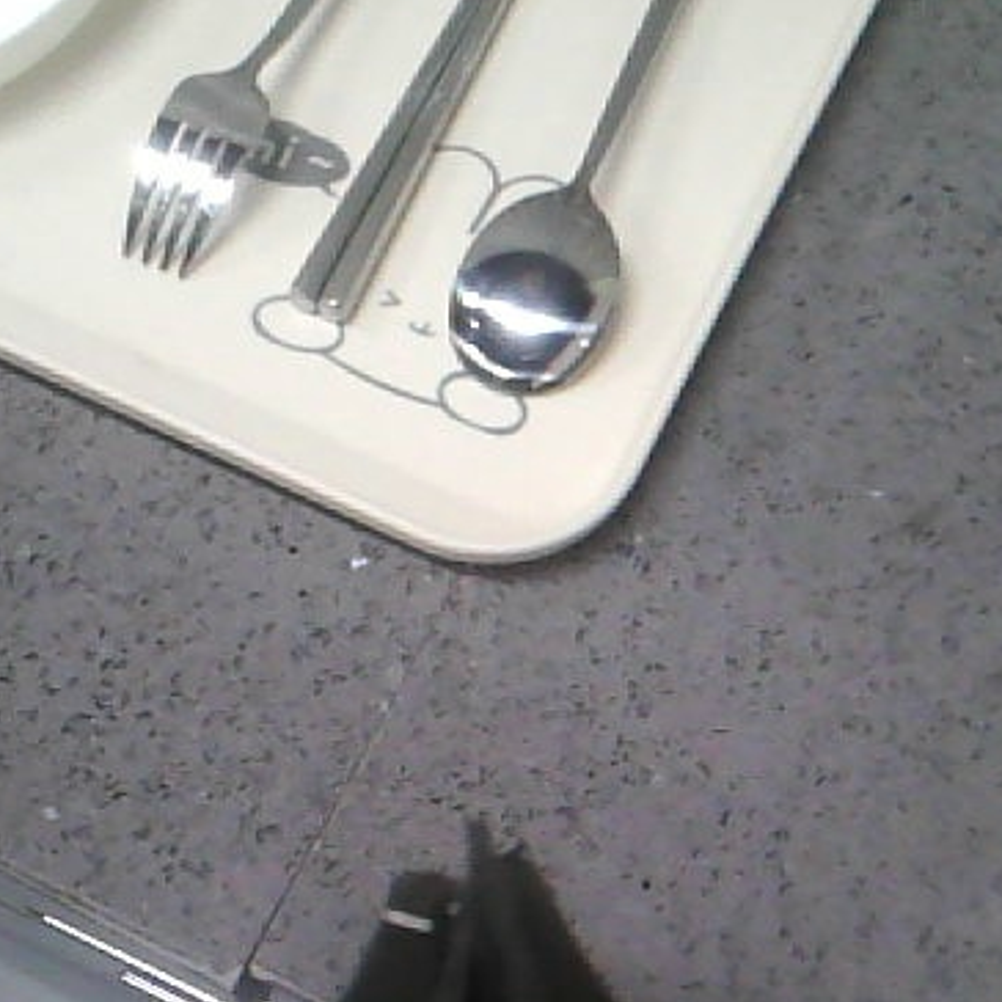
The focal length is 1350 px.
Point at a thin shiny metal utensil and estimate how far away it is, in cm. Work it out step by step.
Location: (210, 130)
Edge pixels: (176, 85), (264, 131)
Size in pixels = √((264 − 176)² + (131 − 85)²) = 99 px
Real size ≈ 2.3 cm
Distance = focal length × real size ÷ size in pixels = 1350 × 2.3 ÷ 99 = 31.4 cm
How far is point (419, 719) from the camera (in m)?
0.273
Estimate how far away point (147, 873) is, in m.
0.260
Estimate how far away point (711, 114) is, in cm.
33.6
